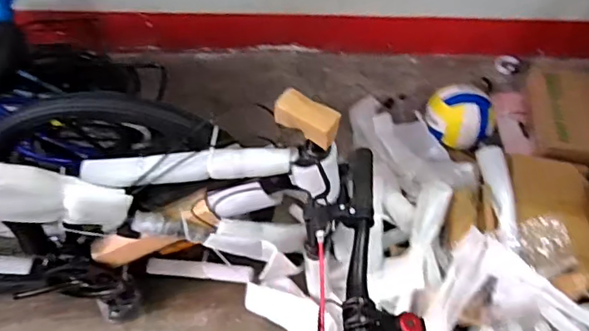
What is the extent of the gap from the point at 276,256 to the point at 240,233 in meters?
0.101

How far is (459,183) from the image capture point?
59.56 inches

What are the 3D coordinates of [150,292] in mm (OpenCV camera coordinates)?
(-374, 325, 1437)

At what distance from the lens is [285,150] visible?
3.368 ft

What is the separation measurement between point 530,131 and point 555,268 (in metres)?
0.635

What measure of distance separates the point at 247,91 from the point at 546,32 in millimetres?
1029

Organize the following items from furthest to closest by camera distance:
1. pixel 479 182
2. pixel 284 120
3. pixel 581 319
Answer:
pixel 479 182 → pixel 581 319 → pixel 284 120

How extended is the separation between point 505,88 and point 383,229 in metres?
0.783

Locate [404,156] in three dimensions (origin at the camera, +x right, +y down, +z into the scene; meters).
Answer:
(0.337, -0.030, 1.630)

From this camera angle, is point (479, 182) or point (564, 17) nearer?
point (479, 182)

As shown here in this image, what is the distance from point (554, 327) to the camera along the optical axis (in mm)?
1195

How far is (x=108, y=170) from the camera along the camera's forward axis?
3.439ft

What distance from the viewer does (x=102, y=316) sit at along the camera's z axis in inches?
56.35

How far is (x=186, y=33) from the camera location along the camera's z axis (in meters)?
1.820

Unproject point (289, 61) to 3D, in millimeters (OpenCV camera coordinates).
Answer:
(-14, -347, 1758)

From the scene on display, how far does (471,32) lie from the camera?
1.840m

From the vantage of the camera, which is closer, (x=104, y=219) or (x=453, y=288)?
(x=104, y=219)

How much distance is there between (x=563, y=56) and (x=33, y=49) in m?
1.662

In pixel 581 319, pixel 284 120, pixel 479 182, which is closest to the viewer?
pixel 284 120

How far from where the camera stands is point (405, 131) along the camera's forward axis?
178.3 centimetres

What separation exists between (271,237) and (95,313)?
588 millimetres

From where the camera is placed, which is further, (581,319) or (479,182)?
(479,182)

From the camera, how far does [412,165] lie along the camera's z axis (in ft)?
5.299
